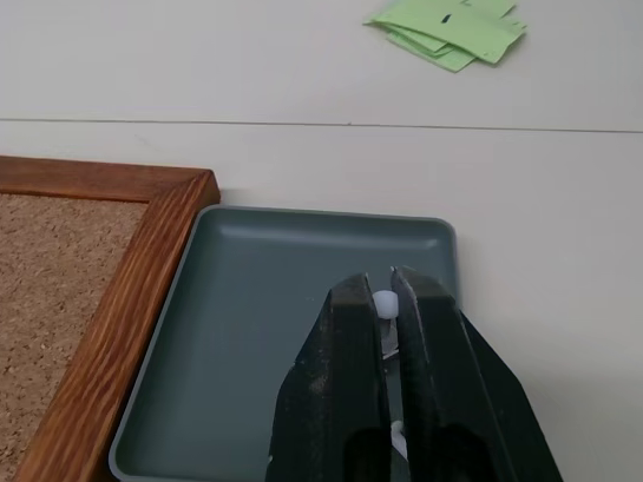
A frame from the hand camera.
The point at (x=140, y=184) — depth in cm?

About 18.5 centimeters.

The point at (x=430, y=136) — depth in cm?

About 23.0 centimeters.

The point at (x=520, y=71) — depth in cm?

About 26.7 centimeters.

